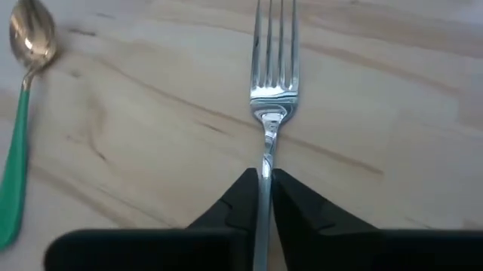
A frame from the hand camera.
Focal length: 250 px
Along the gripper's pointing direction, how far is the fingertip plane from the green spoon?
=> about 3.2 inches
pointing at the green spoon: required horizontal and vertical move
=> left by 5.9 inches and up by 2.6 inches
Gripper vs the silver fork in the camera picture: move up or move down to point straight at it?
=> up
How much does the wrist need to advance for the fingertips to be even with the silver fork?
=> about 1.3 inches
